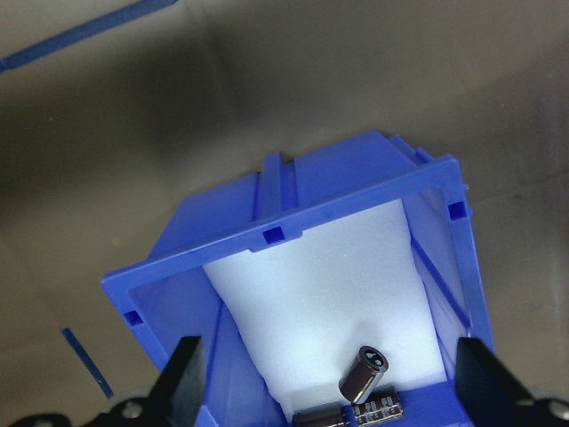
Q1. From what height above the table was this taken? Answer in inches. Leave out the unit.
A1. 13.1

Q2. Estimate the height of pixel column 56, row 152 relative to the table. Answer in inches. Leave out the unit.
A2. 0.0

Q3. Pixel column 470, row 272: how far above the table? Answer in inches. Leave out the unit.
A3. 5.4

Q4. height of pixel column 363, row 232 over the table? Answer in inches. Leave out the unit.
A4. 1.2

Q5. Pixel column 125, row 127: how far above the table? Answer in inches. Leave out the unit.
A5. 0.0

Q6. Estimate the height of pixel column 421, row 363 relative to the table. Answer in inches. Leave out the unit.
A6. 1.1

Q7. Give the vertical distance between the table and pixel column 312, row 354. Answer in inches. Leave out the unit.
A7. 1.1

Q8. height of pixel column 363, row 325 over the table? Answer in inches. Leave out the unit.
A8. 1.1

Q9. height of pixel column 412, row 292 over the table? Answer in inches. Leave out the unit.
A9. 1.2

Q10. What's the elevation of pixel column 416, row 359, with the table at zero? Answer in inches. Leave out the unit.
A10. 1.1

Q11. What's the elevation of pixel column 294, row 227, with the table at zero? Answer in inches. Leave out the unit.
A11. 5.5

